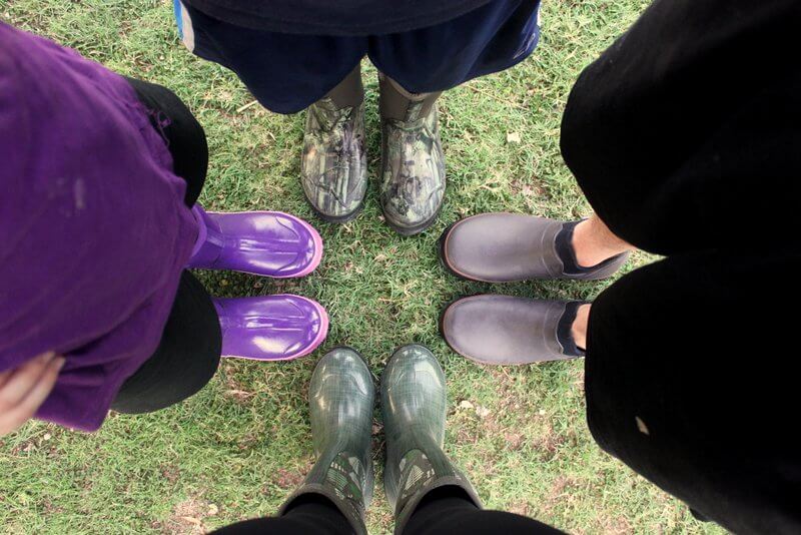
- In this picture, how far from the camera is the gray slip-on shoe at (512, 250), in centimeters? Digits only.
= 90
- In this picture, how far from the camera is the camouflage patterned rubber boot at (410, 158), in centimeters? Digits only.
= 90
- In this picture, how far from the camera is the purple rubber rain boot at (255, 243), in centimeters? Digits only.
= 89
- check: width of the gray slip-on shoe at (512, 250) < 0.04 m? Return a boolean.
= False
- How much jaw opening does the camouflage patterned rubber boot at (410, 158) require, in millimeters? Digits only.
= 91
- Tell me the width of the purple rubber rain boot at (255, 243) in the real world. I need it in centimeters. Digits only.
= 9
